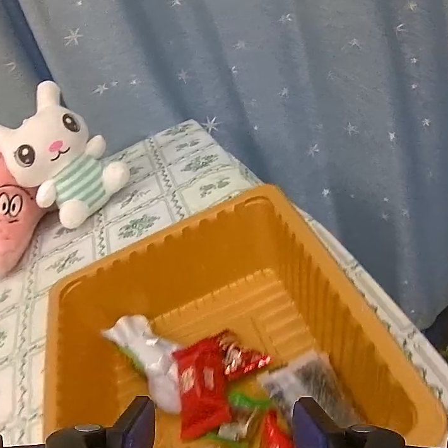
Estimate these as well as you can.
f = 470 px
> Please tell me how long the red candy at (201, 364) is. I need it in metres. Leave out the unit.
0.062
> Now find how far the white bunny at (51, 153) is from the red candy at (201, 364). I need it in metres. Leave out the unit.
0.381
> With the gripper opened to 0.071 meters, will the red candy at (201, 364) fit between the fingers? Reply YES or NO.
YES
